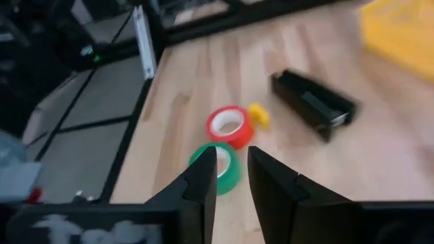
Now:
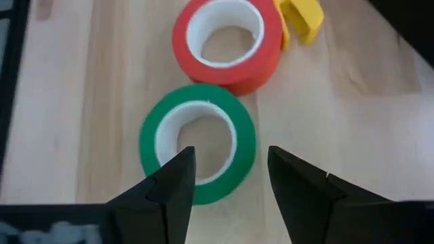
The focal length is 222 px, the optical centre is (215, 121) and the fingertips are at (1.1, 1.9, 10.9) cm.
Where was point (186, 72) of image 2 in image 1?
[210, 137]
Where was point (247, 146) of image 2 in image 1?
[237, 170]
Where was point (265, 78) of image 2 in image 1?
[246, 140]
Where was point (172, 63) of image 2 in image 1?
[205, 137]
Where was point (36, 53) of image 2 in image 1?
[140, 135]
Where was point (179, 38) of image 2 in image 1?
[209, 124]
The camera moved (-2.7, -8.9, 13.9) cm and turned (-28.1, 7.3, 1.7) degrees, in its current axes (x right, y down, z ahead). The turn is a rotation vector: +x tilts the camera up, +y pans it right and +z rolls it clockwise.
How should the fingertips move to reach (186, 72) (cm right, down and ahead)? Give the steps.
In image 1: (210, 137)
Lens distortion: small
Without the rotation = (210, 137) rotated by (28.1, -7.3, -1.7) degrees = (178, 22)
Disparity in y = 22 - 72 = -50 px
Pixels from centre = 22 - 121 = -99 px
Depth = (focal length × move down - pixels from centre × move ahead) / disparity = (222 × (-8.9) - (-99) × 13.9) / (-50) = (-1975.8 - (-1376.1)) / (-50) = -599.7 / (-50) = 12.0 cm
Right of the camera = (x - centre x) × depth / focal length = (186 - 215) × 12.0 / 222 = -1.6 cm
Down from the camera = (y - centre y) × depth / focal length = (72 - 121) × 12.0 / 222 = -2.6 cm
From the fingertips = (right, down, depth) - fingertips = (-1.6, -2.6, 12.0) - (1.1, 1.9, 10.9) = (-2.7, -4.5, 1.1) cm
Between the fingers? no
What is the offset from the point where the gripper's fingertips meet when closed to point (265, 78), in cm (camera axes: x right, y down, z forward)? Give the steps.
In image 1: (246, 140)
Lens distortion: small
Without the rotation = (246, 140) rotated by (28.1, -7.3, -1.7) degrees = (217, 25)
Disparity in y = 25 - 78 = -53 px
Pixels from centre = 25 - 121 = -96 px
Depth = (focal length × move down - pixels from centre × move ahead) / disparity = (222 × (-8.9) - (-96) × 13.9) / (-53) = (-1975.8 - (-1334.4)) / (-53) = -641.4 / (-53) = 12.1 cm
Right of the camera = (x - centre x) × depth / focal length = (265 - 215) × 12.1 / 222 = 2.7 cm
Down from the camera = (y - centre y) × depth / focal length = (78 - 121) × 12.1 / 222 = -2.3 cm
From the fingertips = (right, down, depth) - fingertips = (2.7, -2.3, 12.1) - (1.1, 1.9, 10.9) = (1.6, -4.2, 1.2) cm
Between the fingers? no
